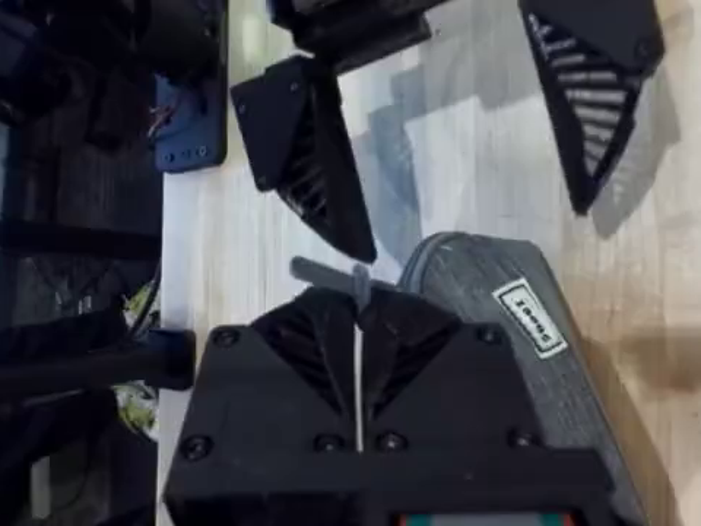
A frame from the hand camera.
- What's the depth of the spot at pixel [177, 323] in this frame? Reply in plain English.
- Roughly 0.429m from the viewpoint.
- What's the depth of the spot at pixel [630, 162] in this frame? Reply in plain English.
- Roughly 0.268m from the viewpoint.
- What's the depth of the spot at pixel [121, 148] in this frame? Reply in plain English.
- Roughly 1.880m from the viewpoint.
